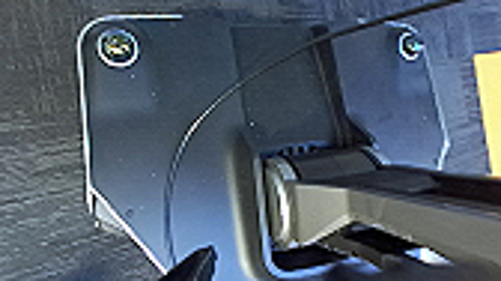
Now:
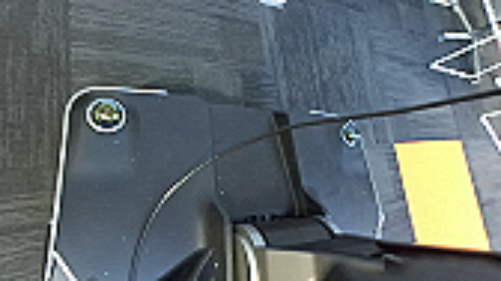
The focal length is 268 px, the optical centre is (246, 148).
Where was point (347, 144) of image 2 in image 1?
[405, 58]
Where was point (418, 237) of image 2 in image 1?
[493, 166]
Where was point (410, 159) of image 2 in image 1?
[493, 74]
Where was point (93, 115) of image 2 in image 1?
[104, 49]
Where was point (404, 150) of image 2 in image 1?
[485, 63]
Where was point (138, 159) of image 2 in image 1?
[158, 93]
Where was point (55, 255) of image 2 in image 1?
[93, 192]
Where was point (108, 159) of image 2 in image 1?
[128, 96]
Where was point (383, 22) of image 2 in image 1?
out of view
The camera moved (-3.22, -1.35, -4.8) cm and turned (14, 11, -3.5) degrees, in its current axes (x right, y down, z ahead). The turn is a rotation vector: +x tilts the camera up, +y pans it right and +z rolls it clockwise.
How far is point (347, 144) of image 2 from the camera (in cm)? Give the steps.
Same point in image 1: (405, 58)
Lens distortion: small
With the camera's turn undone = (405, 58) rotated by (-14, -11, 3.5) degrees = (339, 138)
Disparity in x = 339 - 347 = -8 px, too small to triangulate
Depth ~ 67.2 cm
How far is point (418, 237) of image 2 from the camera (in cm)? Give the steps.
Same point in image 1: (493, 166)
Lens distortion: small
With the camera's turn undone = (493, 166) rotated by (-14, -11, 3.5) degrees = (417, 239)
Disparity in y = 239 - 237 = 2 px, too small to triangulate
Depth ~ 119.7 cm
